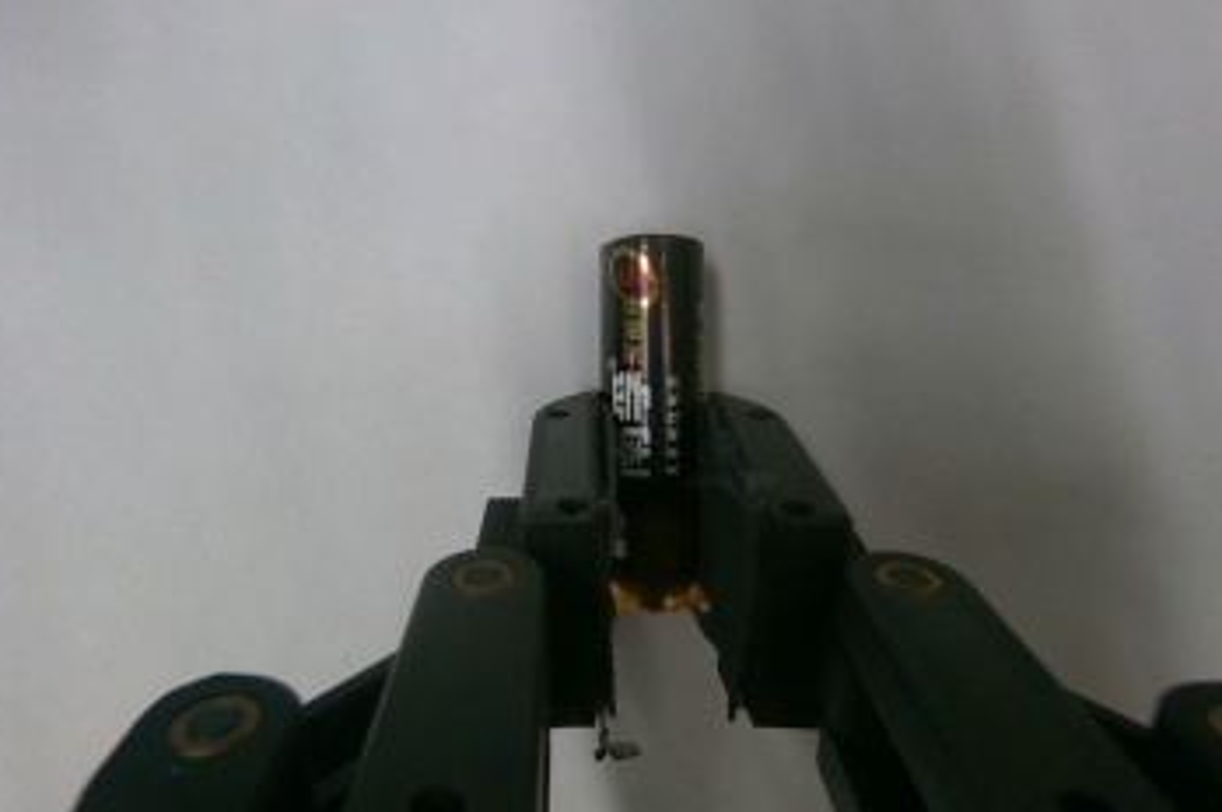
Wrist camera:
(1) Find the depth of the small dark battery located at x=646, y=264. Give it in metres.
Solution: 0.088 m
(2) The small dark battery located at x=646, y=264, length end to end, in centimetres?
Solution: 4.4 cm
